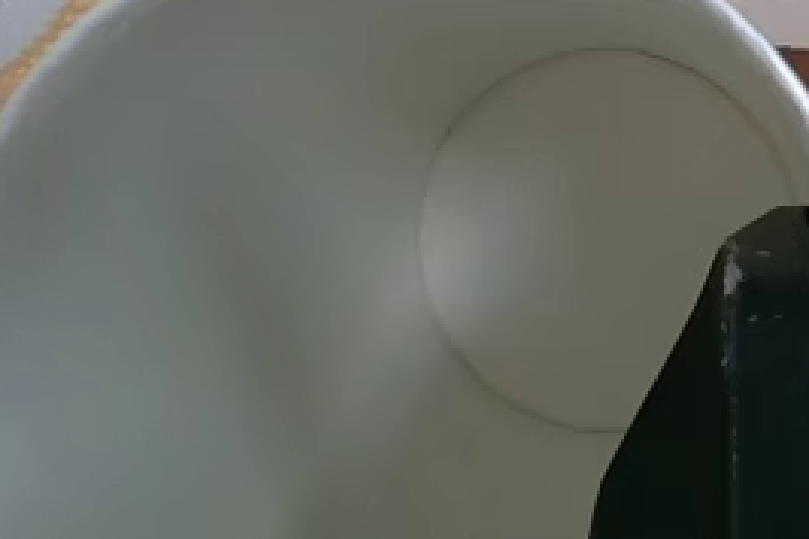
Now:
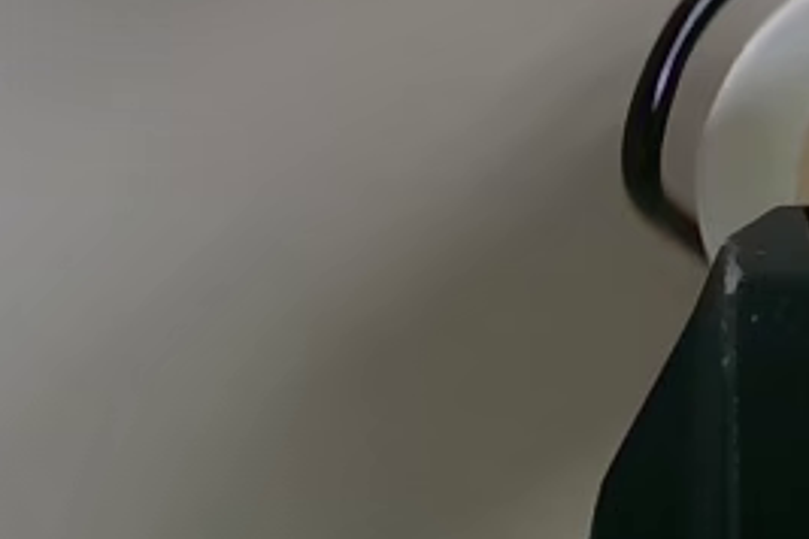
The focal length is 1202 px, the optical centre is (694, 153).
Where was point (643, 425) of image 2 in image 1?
on the gripper
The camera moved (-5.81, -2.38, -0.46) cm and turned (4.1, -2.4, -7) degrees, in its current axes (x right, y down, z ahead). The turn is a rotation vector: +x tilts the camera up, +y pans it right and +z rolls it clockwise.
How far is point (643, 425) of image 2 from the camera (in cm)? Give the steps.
Same point in image 1: it moves with the camera, so can't triangulate
Depth by eye ≈ 6.7 cm
